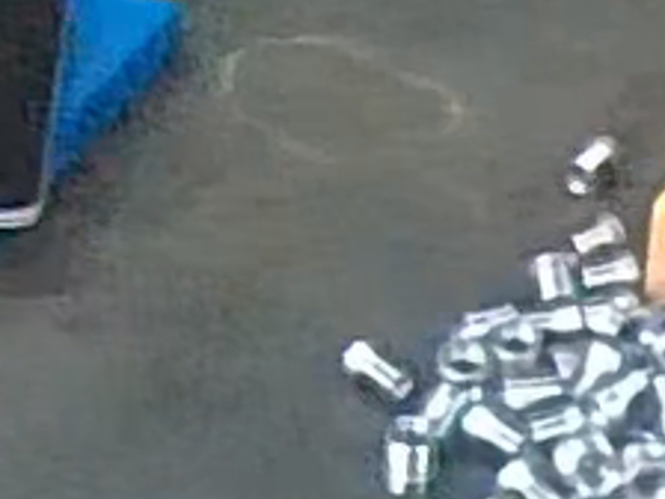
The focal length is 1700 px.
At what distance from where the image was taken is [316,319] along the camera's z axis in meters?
0.703

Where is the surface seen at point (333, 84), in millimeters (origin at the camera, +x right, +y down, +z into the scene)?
(1, -79, 810)

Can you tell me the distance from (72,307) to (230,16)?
0.234 meters

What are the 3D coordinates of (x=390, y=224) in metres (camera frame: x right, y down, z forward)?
(0.025, -0.011, 0.747)

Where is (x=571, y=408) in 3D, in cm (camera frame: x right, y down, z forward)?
(8.7, 5.8, 62.2)

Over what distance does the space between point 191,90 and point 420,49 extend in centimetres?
13.1

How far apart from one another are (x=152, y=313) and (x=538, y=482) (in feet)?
0.590

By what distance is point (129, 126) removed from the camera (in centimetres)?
76.7

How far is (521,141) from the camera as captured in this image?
78.3 centimetres

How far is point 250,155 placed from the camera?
2.522 feet

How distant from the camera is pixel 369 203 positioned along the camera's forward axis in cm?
75.7

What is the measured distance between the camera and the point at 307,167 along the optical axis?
76.8cm

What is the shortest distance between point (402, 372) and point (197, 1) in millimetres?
292

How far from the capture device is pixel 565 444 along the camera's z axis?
611 mm

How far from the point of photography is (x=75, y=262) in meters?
0.702

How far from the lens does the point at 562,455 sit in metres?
0.606
